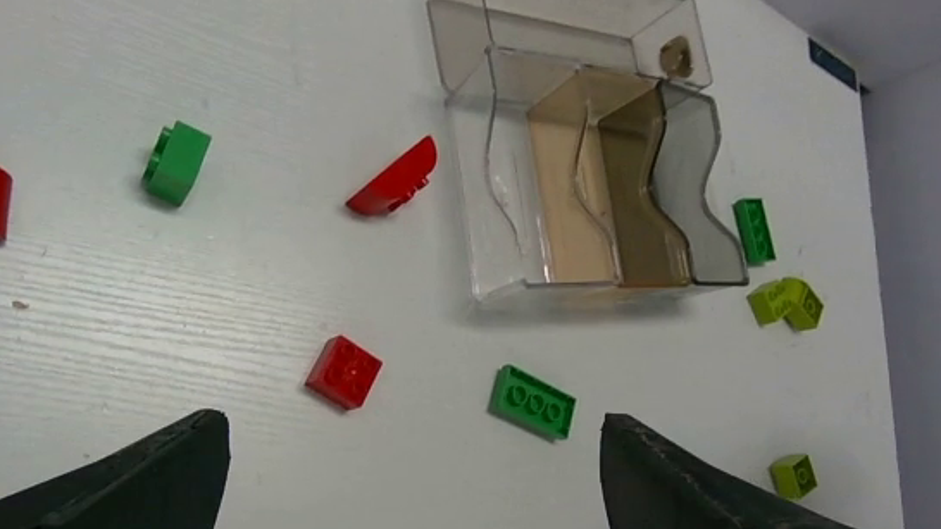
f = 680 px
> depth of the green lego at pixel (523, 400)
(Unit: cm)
47cm
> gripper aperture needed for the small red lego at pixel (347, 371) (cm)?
3cm
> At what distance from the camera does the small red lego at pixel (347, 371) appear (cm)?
39cm
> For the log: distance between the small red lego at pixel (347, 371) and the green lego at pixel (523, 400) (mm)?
136mm
